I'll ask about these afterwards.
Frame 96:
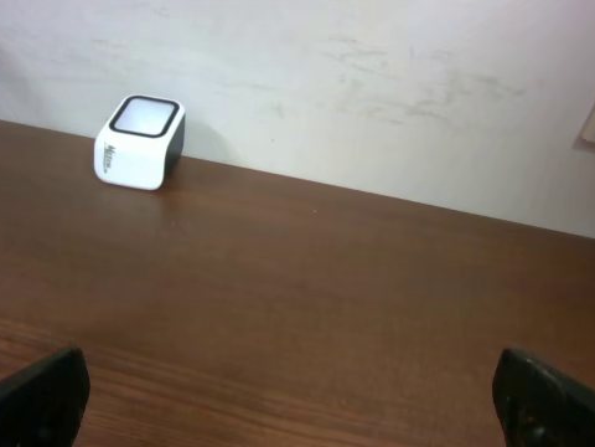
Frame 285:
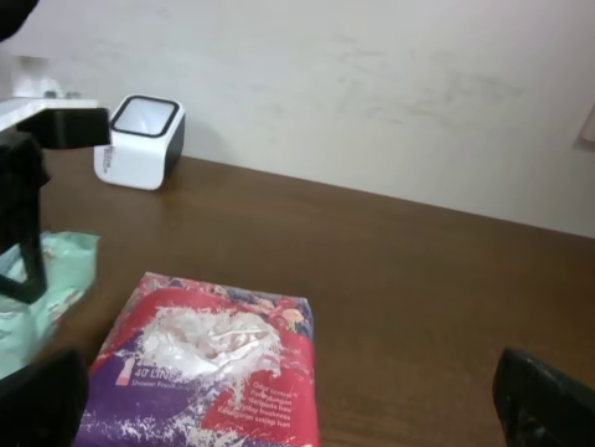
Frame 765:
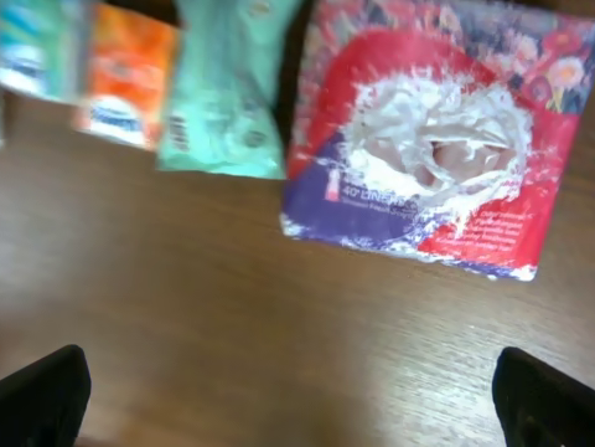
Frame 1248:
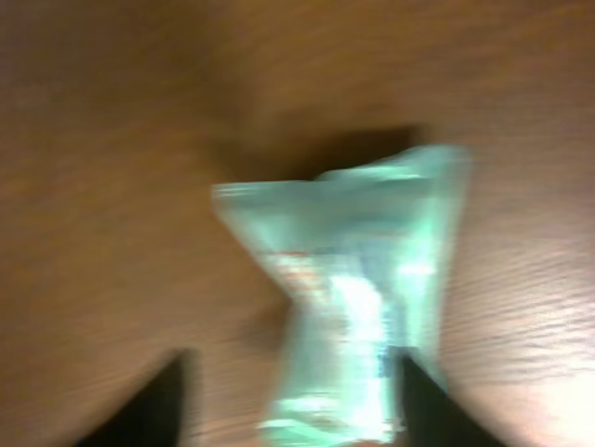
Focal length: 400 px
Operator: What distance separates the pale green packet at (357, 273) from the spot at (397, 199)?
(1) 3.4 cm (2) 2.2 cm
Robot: (1)
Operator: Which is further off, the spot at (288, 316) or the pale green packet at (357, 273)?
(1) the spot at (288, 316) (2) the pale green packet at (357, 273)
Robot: (1)
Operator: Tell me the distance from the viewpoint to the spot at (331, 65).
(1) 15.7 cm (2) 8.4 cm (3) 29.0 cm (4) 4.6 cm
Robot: (1)
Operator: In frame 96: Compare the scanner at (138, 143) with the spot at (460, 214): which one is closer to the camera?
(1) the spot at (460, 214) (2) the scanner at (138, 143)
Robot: (2)
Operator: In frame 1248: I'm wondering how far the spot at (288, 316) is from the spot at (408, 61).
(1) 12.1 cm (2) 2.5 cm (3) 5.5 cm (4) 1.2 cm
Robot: (1)
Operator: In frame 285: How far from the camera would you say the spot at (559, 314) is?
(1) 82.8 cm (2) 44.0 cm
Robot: (2)
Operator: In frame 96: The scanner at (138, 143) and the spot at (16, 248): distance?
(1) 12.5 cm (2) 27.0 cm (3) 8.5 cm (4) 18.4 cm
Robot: (4)
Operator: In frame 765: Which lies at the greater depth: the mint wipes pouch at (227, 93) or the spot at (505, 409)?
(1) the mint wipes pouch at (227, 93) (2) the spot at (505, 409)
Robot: (1)
